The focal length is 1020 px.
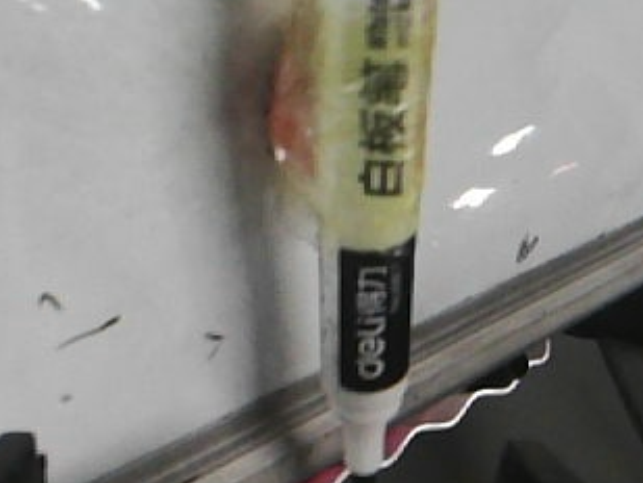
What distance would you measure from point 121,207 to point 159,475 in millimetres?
53

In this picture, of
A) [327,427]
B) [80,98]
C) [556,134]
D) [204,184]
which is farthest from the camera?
[556,134]

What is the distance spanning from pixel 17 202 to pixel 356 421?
8.0cm

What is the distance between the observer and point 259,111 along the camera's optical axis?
0.587 ft

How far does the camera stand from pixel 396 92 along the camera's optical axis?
164 mm

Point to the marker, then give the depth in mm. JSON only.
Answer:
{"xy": [377, 178], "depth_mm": 171}

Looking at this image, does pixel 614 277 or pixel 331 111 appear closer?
pixel 331 111

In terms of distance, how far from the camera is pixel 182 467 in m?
0.190

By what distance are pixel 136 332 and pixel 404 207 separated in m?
0.050

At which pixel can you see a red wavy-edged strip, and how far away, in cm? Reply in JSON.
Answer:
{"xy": [442, 417], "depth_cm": 24.0}

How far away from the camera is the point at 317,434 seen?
0.709 feet

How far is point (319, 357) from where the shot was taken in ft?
0.696

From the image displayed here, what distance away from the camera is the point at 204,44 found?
16.4 centimetres

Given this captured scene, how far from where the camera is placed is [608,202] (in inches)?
11.08

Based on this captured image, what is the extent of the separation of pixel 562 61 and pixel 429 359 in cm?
7.5

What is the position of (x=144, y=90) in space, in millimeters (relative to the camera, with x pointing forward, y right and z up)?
(158, -28, 24)

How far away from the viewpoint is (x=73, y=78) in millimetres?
148

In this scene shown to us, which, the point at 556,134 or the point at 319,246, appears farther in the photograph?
the point at 556,134

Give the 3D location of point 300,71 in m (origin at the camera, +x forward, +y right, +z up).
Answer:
(0.167, -0.003, 0.028)
